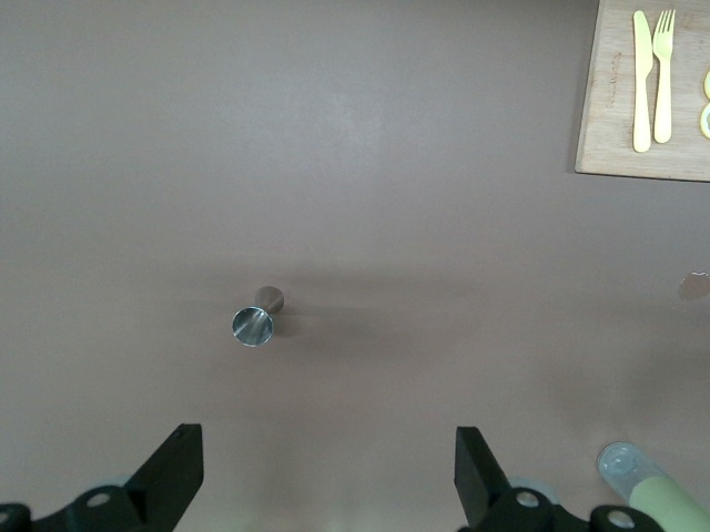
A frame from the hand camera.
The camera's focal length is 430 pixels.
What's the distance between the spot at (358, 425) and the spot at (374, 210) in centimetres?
around 32.6cm
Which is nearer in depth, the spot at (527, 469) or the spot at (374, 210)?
the spot at (374, 210)
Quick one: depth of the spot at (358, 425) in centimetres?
around 65.4cm
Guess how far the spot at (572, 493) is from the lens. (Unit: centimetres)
around 69.5cm
